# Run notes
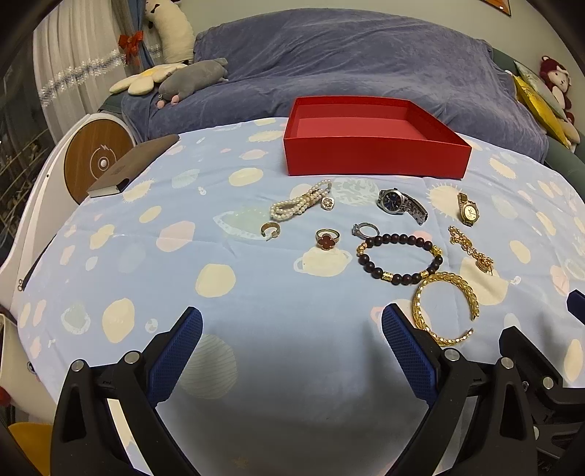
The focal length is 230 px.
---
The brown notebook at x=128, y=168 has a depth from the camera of 13.5 inches.
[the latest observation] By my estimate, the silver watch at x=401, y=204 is 7.9 inches from the camera.
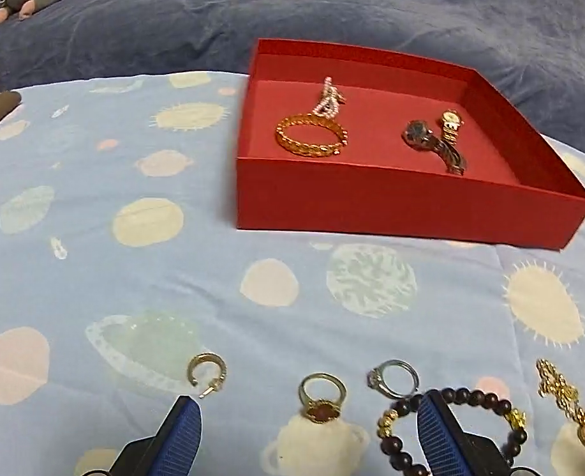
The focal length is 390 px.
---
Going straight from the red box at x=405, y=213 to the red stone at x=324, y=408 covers 4.9 inches.
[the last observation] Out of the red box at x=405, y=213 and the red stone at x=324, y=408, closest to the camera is the red stone.
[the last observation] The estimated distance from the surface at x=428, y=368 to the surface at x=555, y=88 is 35.1 inches.
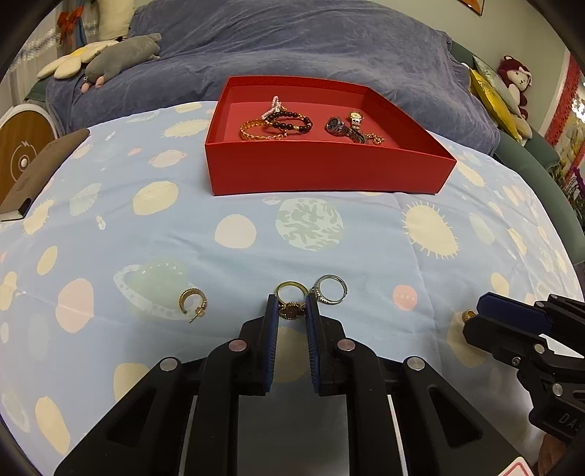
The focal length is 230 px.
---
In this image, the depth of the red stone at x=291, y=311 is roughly 5.0 inches.
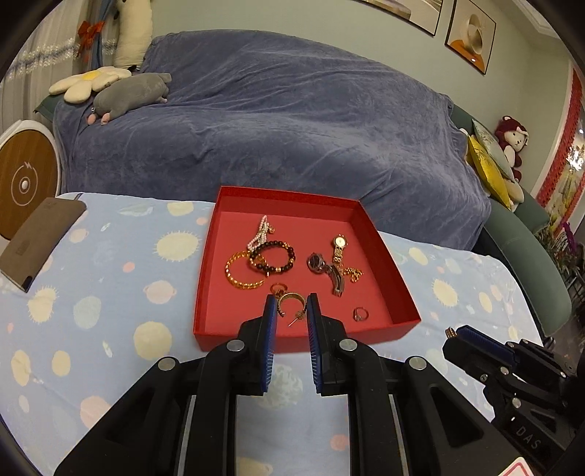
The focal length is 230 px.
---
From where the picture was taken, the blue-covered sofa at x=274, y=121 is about 31.7 inches away.
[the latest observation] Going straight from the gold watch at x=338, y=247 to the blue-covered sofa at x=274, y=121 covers 27.3 inches.
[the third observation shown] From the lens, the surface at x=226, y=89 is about 9.4 inches away.
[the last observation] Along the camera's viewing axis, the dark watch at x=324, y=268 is 12.1 inches out.
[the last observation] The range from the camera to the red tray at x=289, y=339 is 7.5 inches.
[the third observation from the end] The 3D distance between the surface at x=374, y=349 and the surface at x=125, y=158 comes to 8.9 inches.
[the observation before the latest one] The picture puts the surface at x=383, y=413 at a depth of 1.8 inches.
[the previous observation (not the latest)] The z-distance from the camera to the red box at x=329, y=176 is 7.1 inches.
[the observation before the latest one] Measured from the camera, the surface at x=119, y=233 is 5.7 inches away.
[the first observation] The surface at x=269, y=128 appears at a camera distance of 15.6 inches.
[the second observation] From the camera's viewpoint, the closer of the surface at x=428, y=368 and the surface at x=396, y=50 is the surface at x=428, y=368.
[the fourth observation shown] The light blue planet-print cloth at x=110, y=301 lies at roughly 7.9 inches from the camera.
